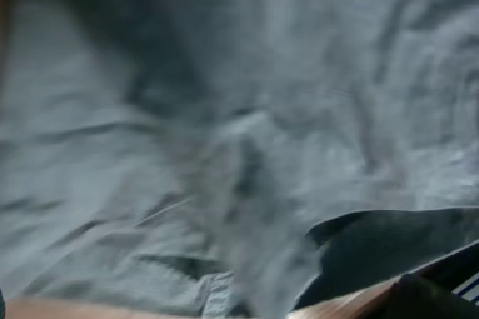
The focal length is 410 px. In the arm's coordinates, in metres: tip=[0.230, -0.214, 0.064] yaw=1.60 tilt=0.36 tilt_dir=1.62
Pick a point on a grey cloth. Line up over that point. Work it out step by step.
Grey cloth: pixel (264, 86)
Spot straight below the gripper: (128, 161)
Offset right in the image ~ 0.056 m
Offset up in the image ~ 0.025 m
Image right, in the arm's axes = (cos(yaw), sin(yaw)) = (cos(1.60), sin(1.60)) = (-0.029, 1.000)
Image up, in the arm's axes = (-sin(yaw), cos(yaw)) = (-1.000, -0.029)
Move = offset right * image right + offset up * image up = 0.056 * (-0.029, 1.000) + 0.025 * (-1.000, -0.029) = (-0.027, 0.055) m
Goal = tip + move = (0.230, -0.214) + (-0.027, 0.055) = (0.203, -0.159) m
Distance to move = sqrt((-0.027)**2 + 0.055**2) = 0.061 m
Lined up before moving (within 0.02 m)? 0.061 >= 0.02, so no
